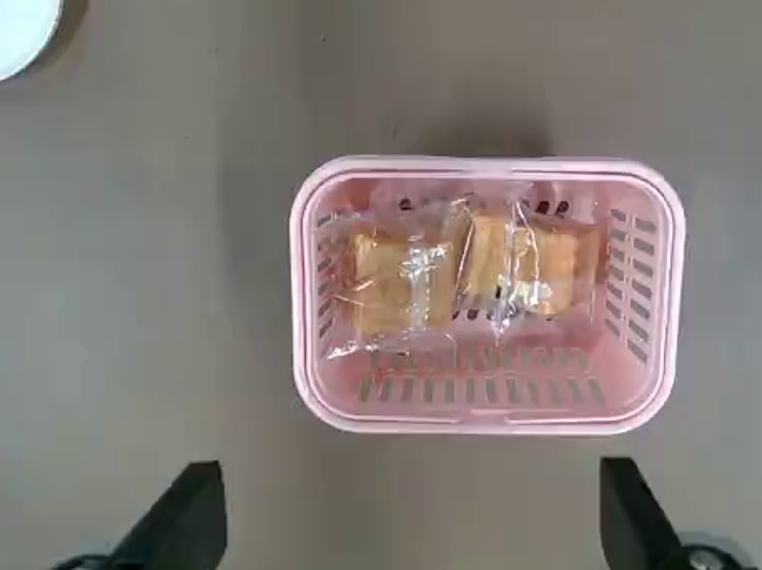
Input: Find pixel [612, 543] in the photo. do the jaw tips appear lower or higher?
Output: The jaw tips are higher in the photo.
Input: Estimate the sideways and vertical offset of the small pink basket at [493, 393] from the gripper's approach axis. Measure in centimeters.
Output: The gripper should go 4.0 cm to the right and 11.2 cm down.
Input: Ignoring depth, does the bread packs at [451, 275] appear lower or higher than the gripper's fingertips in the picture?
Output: The bread packs at [451, 275] is higher in the picture.
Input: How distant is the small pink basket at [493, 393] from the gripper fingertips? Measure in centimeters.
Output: About 37.1 cm.
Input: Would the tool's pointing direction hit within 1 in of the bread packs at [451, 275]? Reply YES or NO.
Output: YES
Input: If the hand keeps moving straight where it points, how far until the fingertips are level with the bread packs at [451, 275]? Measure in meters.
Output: About 0.334 m, forward only.
